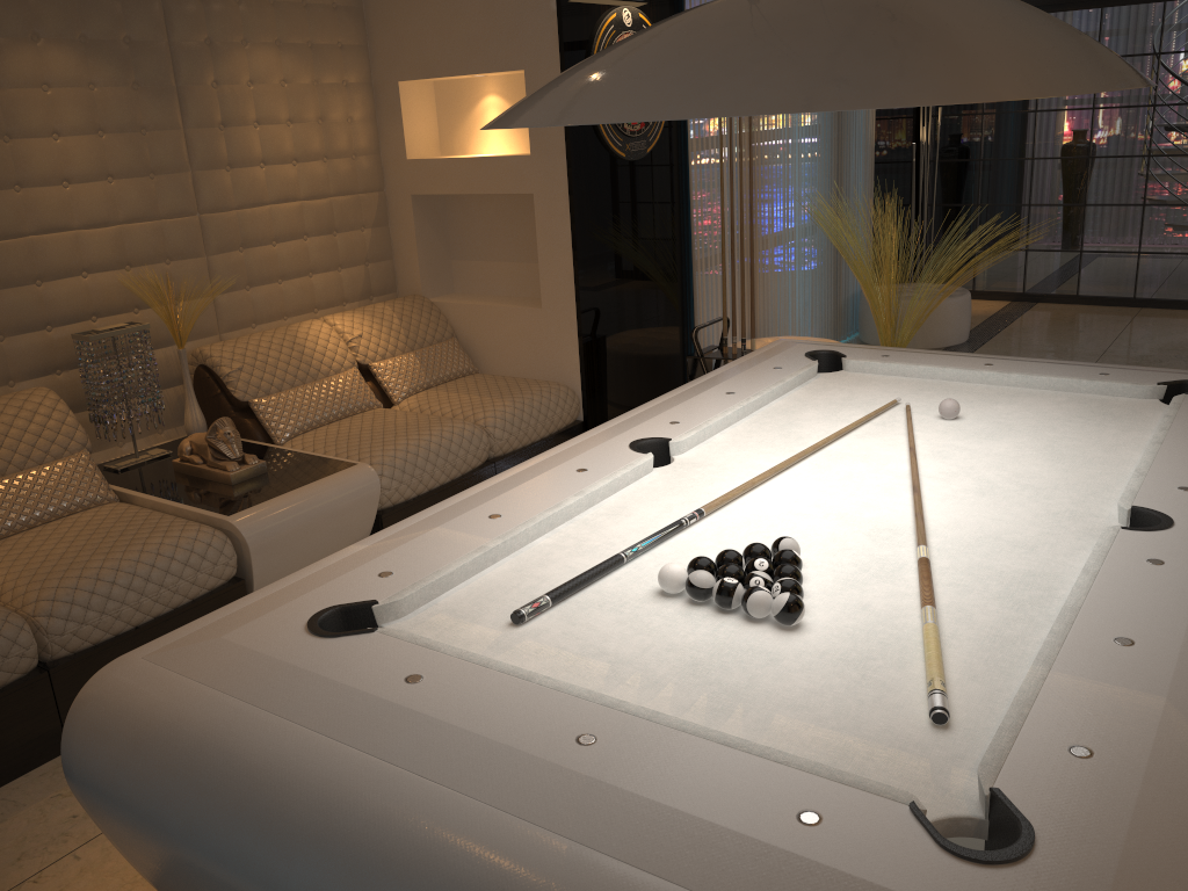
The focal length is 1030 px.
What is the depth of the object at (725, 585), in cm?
188.8
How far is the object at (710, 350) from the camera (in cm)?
489.4
